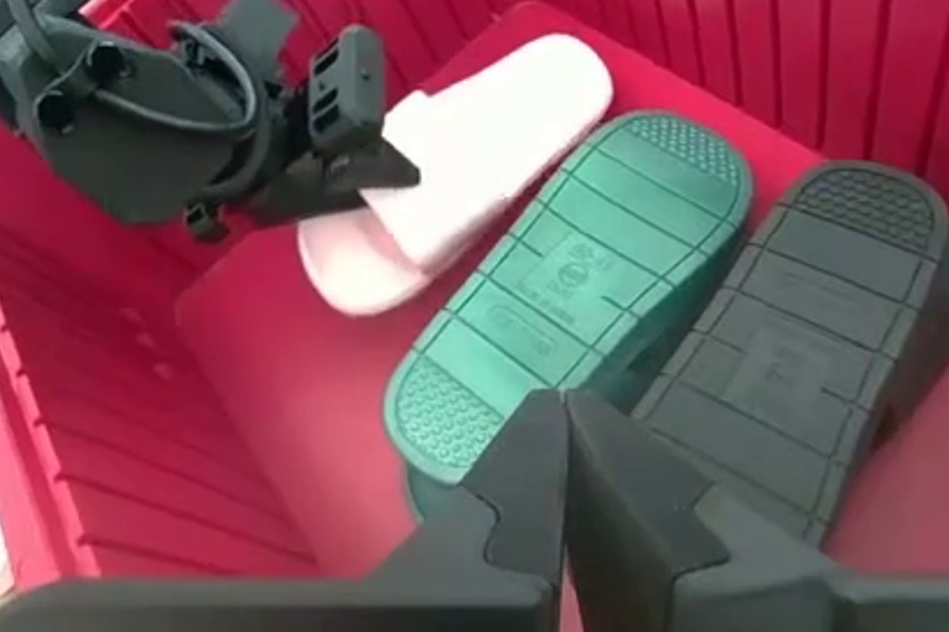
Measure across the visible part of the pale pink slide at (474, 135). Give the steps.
True span: about 24.6 cm
Edges: (318, 289), (574, 38)
Apparent span = sqrt((574 - 318)^2 + (289 - 38)^2) = 359 px
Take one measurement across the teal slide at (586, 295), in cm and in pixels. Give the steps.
True span: about 26.6 cm
Edges: (416, 501), (717, 137)
Apparent span = sqrt((717 - 416)^2 + (501 - 137)^2) = 472 px
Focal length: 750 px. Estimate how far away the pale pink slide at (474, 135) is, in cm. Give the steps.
Distance from the camera = focal length * true span / apparent span = 750 * 24.6 / 359 = 51.4 cm
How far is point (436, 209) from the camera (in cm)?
45.0
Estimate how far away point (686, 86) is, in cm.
52.1
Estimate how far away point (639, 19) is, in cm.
51.8
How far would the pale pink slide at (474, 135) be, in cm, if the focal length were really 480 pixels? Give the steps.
Distance from the camera = focal length * true span / apparent span = 480 * 24.6 / 359 = 32.9 cm
